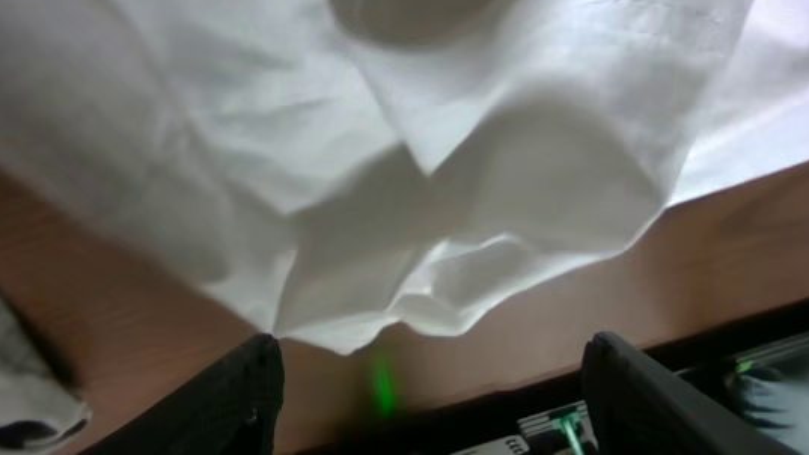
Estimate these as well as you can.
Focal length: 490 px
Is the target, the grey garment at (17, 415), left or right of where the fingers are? left
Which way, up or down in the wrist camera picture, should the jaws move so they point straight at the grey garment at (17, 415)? down
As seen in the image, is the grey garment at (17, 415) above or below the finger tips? below
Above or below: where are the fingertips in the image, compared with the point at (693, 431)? above
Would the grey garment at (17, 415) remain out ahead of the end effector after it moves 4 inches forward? no
